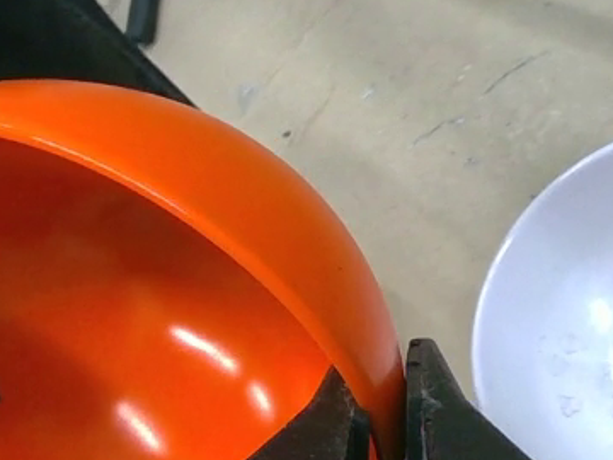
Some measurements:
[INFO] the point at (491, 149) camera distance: 0.322 metres.
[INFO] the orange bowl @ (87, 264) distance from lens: 0.163 metres.
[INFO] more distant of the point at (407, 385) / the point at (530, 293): The point at (530, 293).
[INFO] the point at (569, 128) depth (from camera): 0.300 metres.
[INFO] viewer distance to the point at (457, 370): 0.313 metres.
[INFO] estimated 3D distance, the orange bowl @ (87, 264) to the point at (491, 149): 0.208 metres.
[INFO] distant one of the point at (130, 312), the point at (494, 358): The point at (494, 358).
